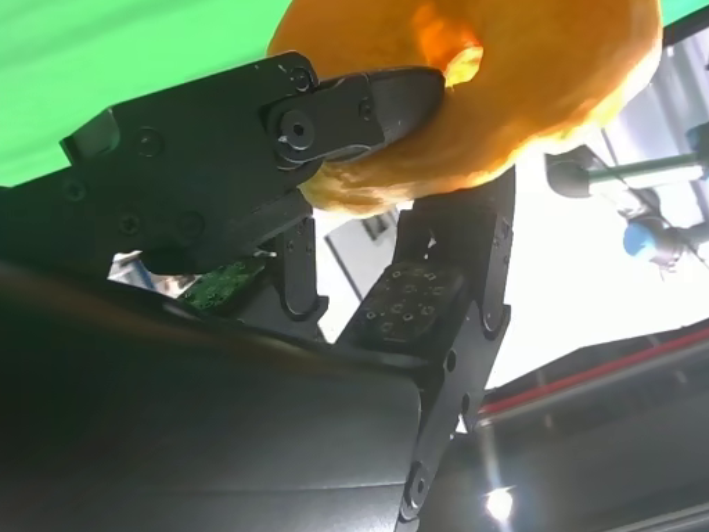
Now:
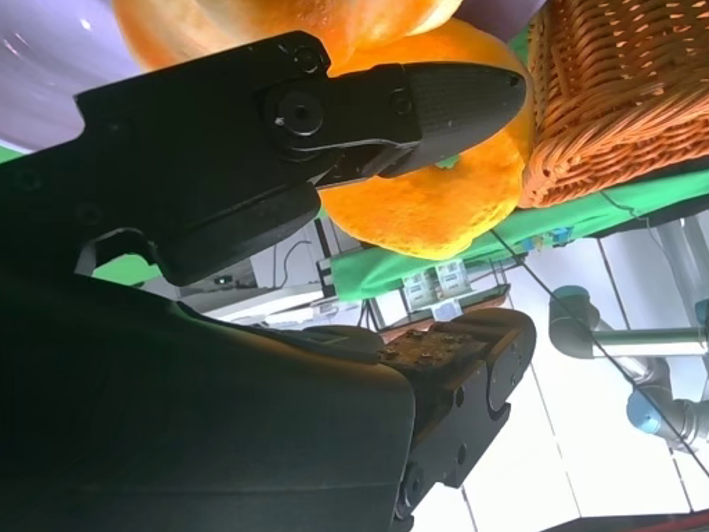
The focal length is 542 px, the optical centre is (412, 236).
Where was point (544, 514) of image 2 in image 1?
[550, 348]
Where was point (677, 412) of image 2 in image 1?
[669, 238]
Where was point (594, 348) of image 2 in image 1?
[590, 186]
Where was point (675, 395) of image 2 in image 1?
[666, 224]
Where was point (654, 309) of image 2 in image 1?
[642, 143]
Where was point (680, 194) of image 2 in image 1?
[679, 10]
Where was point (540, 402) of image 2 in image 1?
[538, 249]
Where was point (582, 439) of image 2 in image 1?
[580, 278]
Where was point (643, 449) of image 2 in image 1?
[636, 279]
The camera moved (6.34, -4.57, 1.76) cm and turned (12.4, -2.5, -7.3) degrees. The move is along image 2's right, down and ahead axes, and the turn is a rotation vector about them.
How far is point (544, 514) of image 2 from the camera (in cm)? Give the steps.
Same point in image 1: (550, 348)
Lens distortion: small
Without the rotation = (550, 348) rotated by (-12.4, 2.5, 7.3) degrees = (562, 501)
Shift in x = 562 − 544 = 18 px
Pixels from centre = 562 − 412 = 150 px
Depth = (focal length × move right − pixels from centre × move ahead) / shift = (542 × 6.34 − 150 × 1.76) / 18 = (3436.28 − 264) / 18 = 3172.28 / 18 = 176.2 cm
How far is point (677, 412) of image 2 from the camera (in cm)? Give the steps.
Same point in image 1: (669, 238)
Lens distortion: small
Without the rotation = (669, 238) rotated by (-12.4, 2.5, 7.3) degrees = (697, 395)
Shift in x = 697 − 677 = 20 px
Pixels from centre = 697 − 412 = 285 px
Depth = (focal length × move right − pixels from centre × move ahead) / shift = (542 × 6.34 − 285 × 1.76) / 20 = (3436.28 − 501.6) / 20 = 2934.68 / 20 = 146.7 cm
